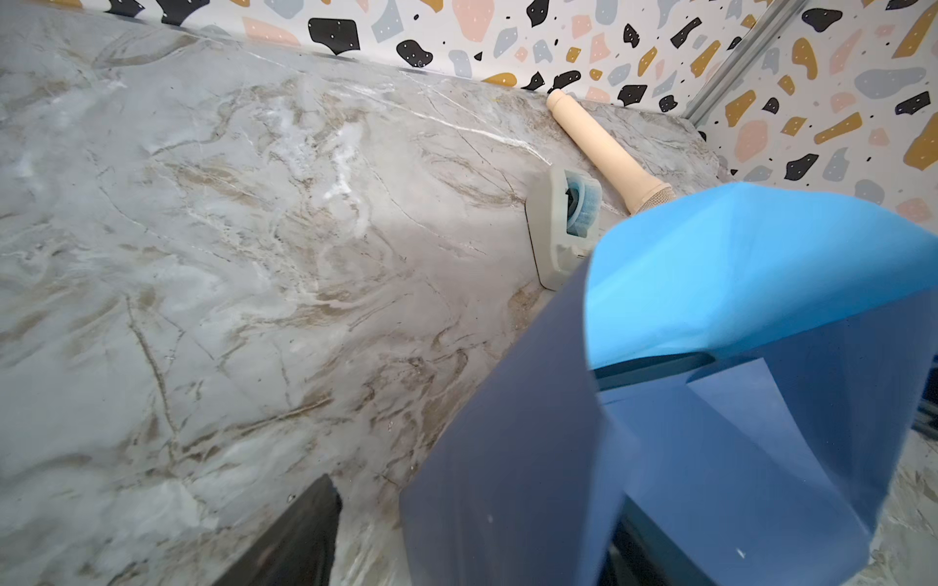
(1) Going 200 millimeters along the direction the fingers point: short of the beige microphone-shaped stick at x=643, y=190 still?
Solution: Yep
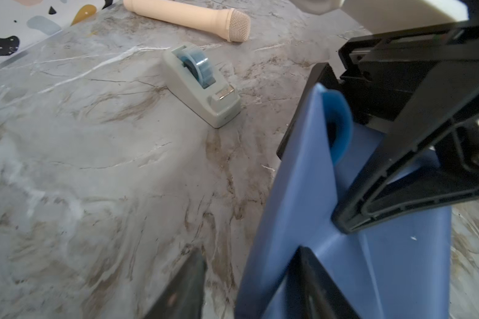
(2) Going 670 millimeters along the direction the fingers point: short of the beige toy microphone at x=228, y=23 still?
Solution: Nope
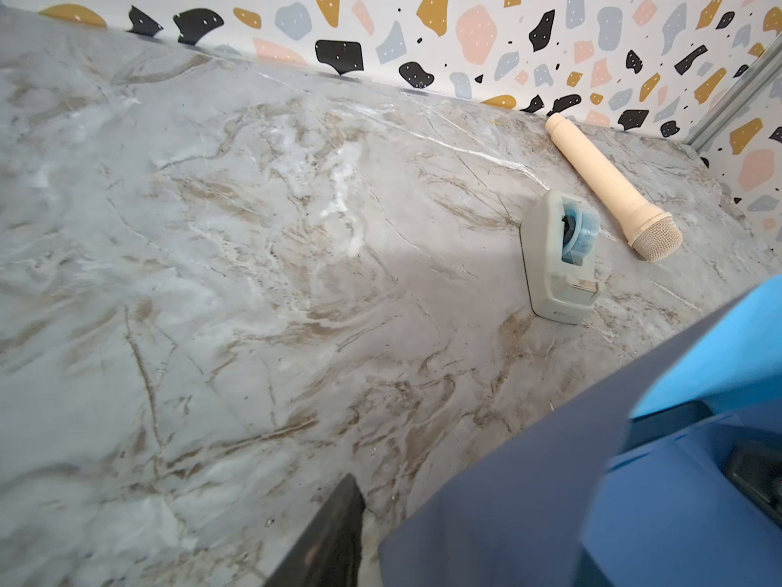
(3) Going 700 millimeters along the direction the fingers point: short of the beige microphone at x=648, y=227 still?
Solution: Nope
